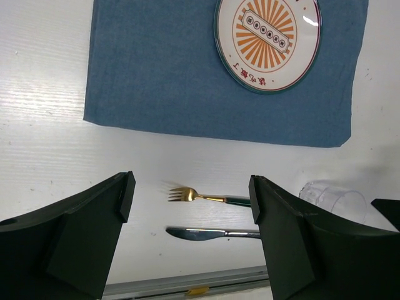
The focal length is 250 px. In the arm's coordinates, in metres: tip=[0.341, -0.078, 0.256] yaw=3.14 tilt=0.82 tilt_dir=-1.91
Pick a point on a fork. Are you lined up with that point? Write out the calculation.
Fork: pixel (206, 197)
Where the gripper would land if lowered straight down: (144, 144)
Offset right in the picture: about 0.103 m
Offset up in the picture: about -0.092 m
Picture right, in the arm's axes = (cos(yaw), sin(yaw)) = (cos(3.14), sin(3.14)) = (-1.000, 0.002)
Picture up, in the arm's axes = (-sin(yaw), cos(yaw)) = (-0.002, -1.000)
Move = offset right * picture right + offset up * picture up = 0.103 * (-1.000, 0.002) + (-0.092) * (-0.002, -1.000) = (-0.103, 0.092) m
Goal = tip + move = (0.341, -0.078) + (-0.103, 0.092) = (0.238, 0.014) m
Length of the move = sqrt((-0.103)^2 + 0.092^2) = 0.138 m
Lined up (within 0.02 m)? 0.138 >= 0.02, so no
